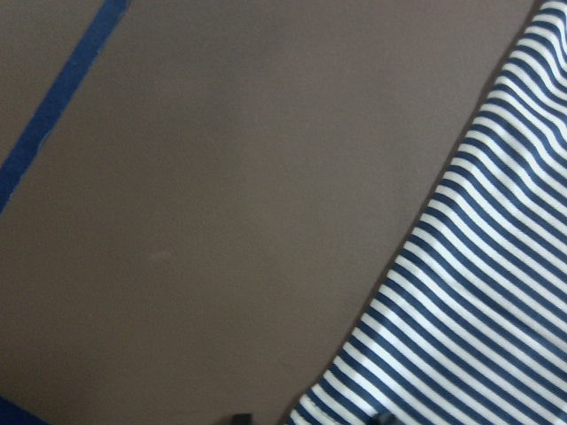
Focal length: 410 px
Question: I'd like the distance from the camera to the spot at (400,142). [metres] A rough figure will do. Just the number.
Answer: 0.16

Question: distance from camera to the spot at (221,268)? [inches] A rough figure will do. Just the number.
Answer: 6

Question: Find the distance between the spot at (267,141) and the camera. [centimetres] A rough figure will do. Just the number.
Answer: 17

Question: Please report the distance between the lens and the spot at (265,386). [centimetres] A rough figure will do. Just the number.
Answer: 15

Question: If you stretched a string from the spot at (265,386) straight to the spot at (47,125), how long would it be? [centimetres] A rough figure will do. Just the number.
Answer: 14

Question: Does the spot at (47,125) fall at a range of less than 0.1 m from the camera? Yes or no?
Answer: No.

